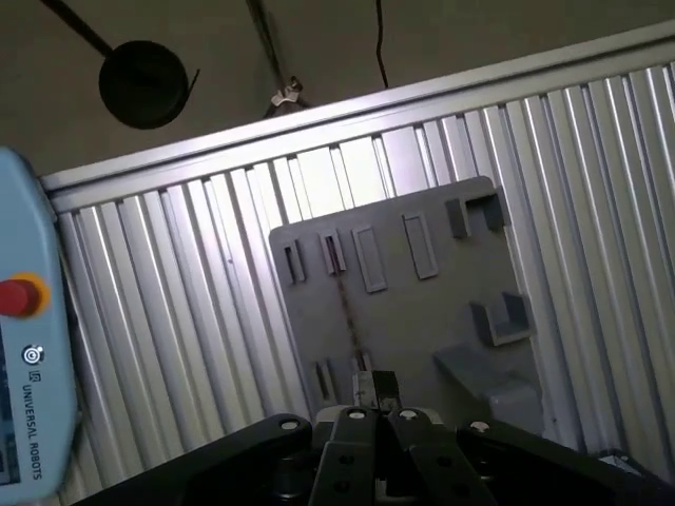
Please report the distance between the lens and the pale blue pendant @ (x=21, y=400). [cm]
34 cm
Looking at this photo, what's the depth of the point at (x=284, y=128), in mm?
370 mm
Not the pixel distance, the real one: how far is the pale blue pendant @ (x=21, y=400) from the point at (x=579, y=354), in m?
0.49 m
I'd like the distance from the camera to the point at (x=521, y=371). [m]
0.38 m
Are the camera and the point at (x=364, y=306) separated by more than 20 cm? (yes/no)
yes
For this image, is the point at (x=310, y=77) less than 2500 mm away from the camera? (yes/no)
yes
